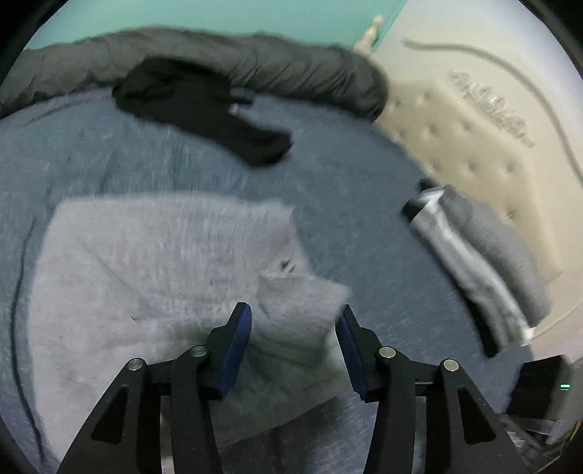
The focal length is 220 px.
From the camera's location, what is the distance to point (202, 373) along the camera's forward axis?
6.6cm

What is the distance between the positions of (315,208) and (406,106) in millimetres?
561

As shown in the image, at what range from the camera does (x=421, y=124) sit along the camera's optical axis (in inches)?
20.75

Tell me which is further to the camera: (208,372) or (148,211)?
(148,211)

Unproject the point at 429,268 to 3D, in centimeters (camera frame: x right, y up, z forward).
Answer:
(22.5, -2.8, 32.0)

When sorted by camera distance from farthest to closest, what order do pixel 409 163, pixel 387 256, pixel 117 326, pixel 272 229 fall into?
pixel 409 163 → pixel 387 256 → pixel 272 229 → pixel 117 326

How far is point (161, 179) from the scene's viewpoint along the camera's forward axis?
257mm

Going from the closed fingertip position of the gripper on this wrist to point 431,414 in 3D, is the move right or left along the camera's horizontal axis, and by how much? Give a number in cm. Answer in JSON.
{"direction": "right", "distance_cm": 4.9}

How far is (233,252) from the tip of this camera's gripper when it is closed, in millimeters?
57

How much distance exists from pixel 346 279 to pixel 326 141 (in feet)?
1.170

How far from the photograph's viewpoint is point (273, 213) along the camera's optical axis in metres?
0.168

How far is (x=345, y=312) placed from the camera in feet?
0.349

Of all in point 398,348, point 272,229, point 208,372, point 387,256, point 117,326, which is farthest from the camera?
point 387,256

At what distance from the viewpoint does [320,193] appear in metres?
0.341

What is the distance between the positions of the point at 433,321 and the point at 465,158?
19.70 inches

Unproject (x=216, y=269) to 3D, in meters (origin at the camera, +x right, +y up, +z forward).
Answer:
(-0.050, -0.013, 0.146)

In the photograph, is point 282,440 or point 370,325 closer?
point 282,440

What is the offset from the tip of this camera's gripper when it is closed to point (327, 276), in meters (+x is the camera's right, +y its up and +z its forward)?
(0.041, 0.006, 0.119)

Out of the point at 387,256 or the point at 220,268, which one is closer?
the point at 220,268

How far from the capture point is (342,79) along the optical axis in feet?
1.916

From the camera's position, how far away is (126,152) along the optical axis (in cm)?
25.9

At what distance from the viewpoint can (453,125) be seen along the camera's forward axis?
1.480 ft

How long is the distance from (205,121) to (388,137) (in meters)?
0.603

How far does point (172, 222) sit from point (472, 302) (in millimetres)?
443

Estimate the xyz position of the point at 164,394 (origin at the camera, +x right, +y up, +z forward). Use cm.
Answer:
(-4.8, -5.4, 6.4)

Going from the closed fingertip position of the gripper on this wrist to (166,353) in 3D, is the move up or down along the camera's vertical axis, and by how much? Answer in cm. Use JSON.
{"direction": "down", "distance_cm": 2.1}

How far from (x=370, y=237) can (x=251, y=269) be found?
0.217m
